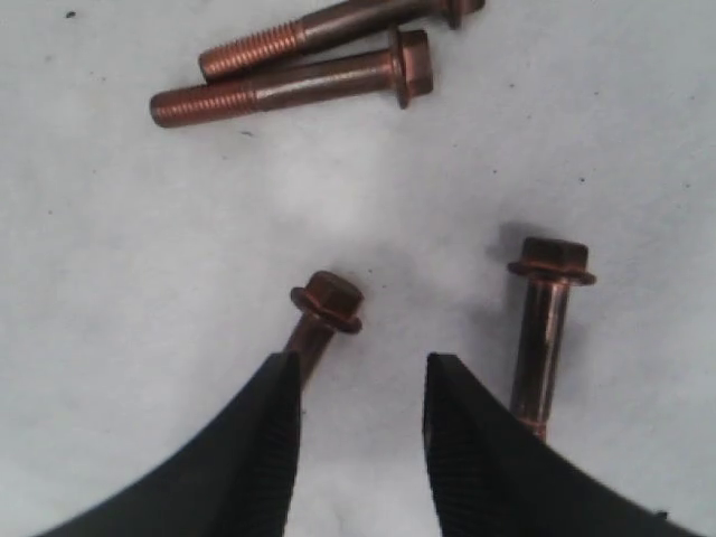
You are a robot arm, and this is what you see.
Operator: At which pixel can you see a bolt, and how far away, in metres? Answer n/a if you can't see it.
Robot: (x=327, y=308), 0.139 metres
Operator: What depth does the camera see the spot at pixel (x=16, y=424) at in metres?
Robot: roughly 0.156 metres
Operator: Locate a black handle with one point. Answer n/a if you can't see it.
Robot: n/a
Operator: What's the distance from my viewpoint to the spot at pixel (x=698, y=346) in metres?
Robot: roughly 0.144 metres
